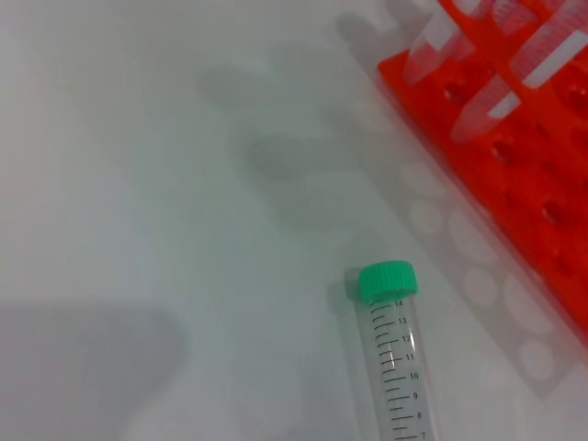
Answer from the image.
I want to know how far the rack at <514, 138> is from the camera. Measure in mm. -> 262 millimeters.
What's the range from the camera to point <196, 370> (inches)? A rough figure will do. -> 7 inches.
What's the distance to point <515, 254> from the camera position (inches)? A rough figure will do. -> 10 inches.
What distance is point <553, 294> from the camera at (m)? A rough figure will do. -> 0.24 meters.
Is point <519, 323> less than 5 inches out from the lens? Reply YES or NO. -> NO.
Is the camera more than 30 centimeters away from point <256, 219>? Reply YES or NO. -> NO.
